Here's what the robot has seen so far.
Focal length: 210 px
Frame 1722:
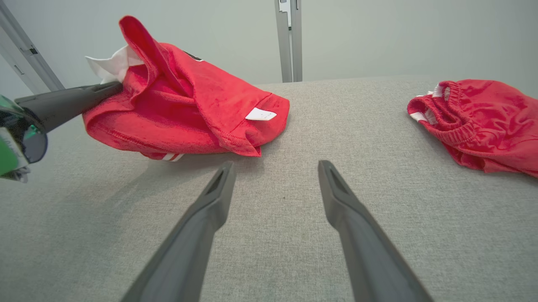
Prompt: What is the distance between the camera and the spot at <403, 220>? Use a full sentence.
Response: The camera sees the spot at <403, 220> at a depth of 193 mm.

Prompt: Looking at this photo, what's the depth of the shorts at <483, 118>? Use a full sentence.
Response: The shorts at <483, 118> appear at a camera distance of 238 mm.

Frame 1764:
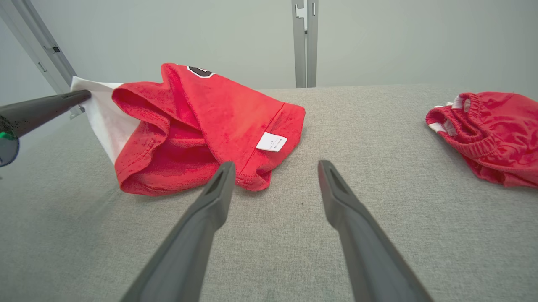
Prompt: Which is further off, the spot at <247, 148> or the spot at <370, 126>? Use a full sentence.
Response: Looking at the spot at <247, 148> and the spot at <370, 126>, the one further back is the spot at <370, 126>.

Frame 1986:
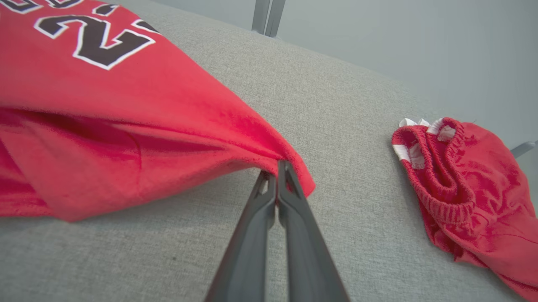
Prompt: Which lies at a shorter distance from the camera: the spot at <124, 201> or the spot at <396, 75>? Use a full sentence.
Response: Looking at the spot at <124, 201> and the spot at <396, 75>, what sits nearer the lens is the spot at <124, 201>.

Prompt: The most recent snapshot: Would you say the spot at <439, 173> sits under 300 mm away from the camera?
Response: Yes

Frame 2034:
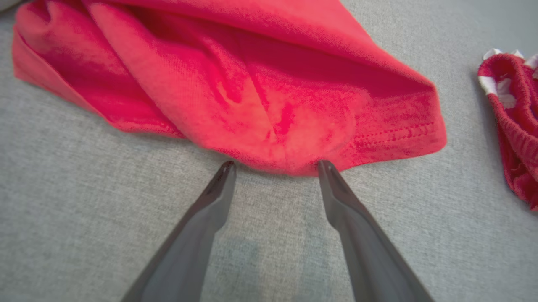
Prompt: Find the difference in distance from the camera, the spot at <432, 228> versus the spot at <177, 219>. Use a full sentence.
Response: The distance from the camera to the spot at <432, 228> exceeds that to the spot at <177, 219> by 25 mm.

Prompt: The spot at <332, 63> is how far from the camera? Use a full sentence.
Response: Along the camera's viewing axis, the spot at <332, 63> is 103 mm out.

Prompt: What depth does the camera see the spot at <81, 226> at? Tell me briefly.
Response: The scene depth at the spot at <81, 226> is 93 mm.

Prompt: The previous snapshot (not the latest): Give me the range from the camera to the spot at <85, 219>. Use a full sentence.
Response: The image puts the spot at <85, 219> at a depth of 121 mm.

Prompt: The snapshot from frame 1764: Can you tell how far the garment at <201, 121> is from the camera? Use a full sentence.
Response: The range from the camera to the garment at <201, 121> is 249 mm.

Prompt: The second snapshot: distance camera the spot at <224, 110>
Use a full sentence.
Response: The image puts the spot at <224, 110> at a depth of 275 mm.

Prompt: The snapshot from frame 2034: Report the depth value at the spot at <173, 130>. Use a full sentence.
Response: Along the camera's viewing axis, the spot at <173, 130> is 106 mm out.

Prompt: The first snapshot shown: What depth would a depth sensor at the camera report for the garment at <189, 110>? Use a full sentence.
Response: In camera coordinates, the garment at <189, 110> has a depth of 234 mm.

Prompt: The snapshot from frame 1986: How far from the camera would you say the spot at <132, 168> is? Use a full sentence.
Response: The spot at <132, 168> appears at a camera distance of 113 mm.

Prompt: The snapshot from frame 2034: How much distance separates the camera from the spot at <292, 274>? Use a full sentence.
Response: Along the camera's viewing axis, the spot at <292, 274> is 104 mm out.

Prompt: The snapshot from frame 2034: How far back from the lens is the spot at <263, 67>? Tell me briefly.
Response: The depth of the spot at <263, 67> is 109 mm.

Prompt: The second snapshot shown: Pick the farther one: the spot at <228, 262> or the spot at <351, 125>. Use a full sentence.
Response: Of the spot at <228, 262> and the spot at <351, 125>, the camera is farther from the spot at <351, 125>.

